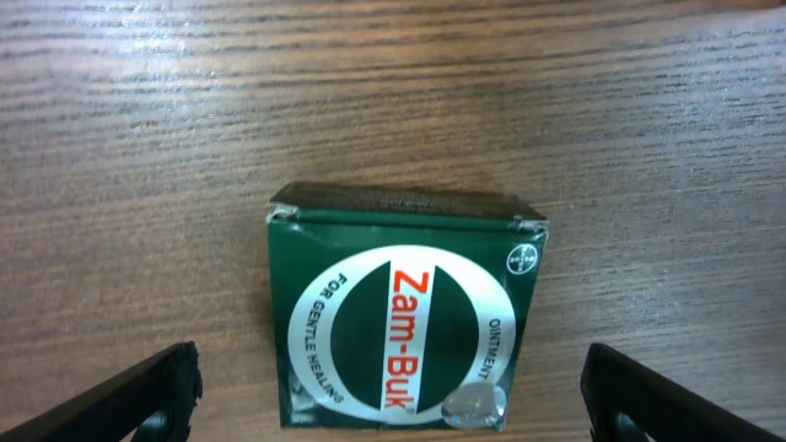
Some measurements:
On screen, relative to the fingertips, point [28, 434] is lower.
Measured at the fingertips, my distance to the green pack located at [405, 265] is 1.0 inches.
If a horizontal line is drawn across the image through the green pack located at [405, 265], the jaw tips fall below it.
